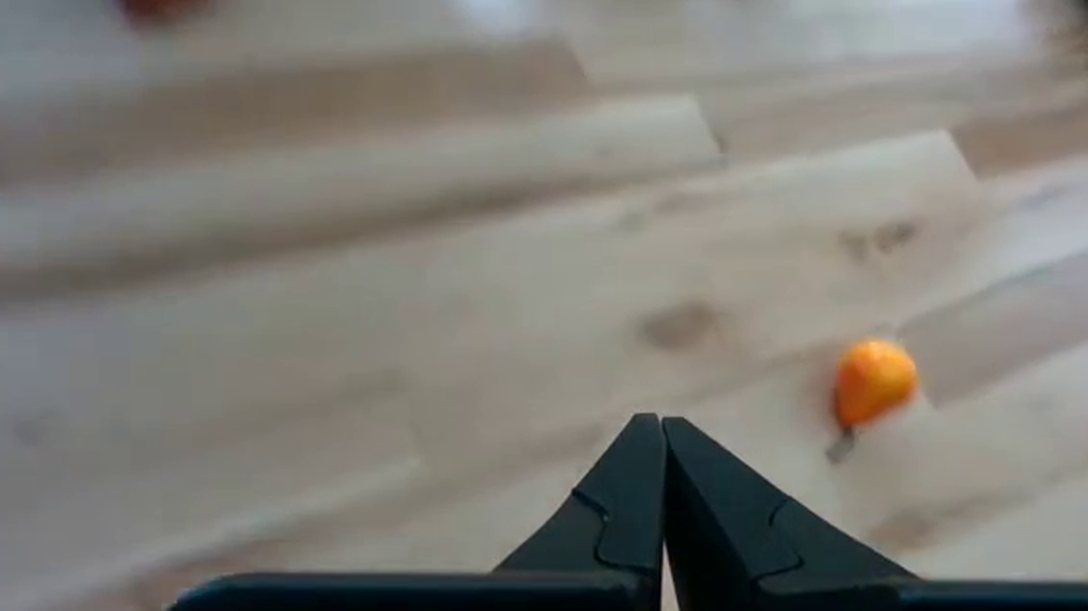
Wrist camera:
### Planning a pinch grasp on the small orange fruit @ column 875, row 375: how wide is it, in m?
0.032

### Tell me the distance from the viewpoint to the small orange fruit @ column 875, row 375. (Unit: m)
0.241

